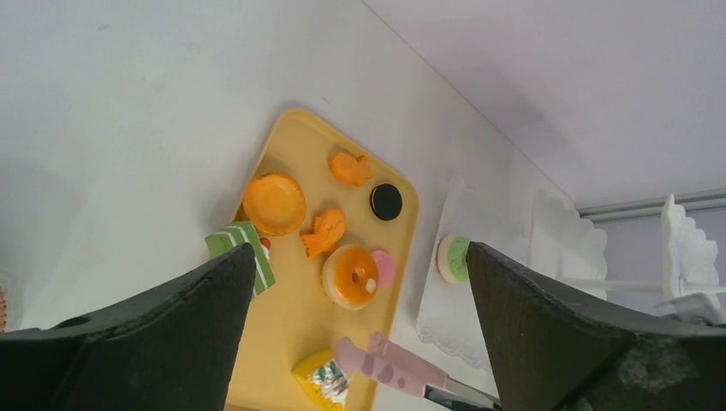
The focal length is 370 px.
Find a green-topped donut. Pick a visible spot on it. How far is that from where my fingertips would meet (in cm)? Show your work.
Where the fingertips would meet: at (360, 250), depth ~ 14.9 cm
Green-topped donut: at (455, 243), depth ~ 50.7 cm
Ahead = object depth - fingertip depth = 50.7 - 14.9 = 35.8 cm
Right of the fingertips ~ 12.6 cm
Down from the fingertips ~ 3.3 cm
Distance = sqrt(ahead**2 + right**2 + down**2) = sqrt(35.8**2 + 12.6**2 + 3.3**2) = 38.1 cm
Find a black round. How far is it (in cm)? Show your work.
Position in the image: (386, 201)
Edges: (386, 183), (386, 220)
Size in the image = 220 - 183 = 37 px
Real size ~ 4.7 cm
Distance from the camera = focal length * real size / size in the image = 370 * 4.7 / 37 = 47.0 cm
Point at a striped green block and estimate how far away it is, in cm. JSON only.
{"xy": [238, 233], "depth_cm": 31.2}
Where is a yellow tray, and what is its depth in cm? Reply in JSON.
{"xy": [295, 324], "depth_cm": 37.3}
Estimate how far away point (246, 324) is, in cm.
34.4
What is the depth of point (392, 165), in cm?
50.1
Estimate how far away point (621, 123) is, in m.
0.601
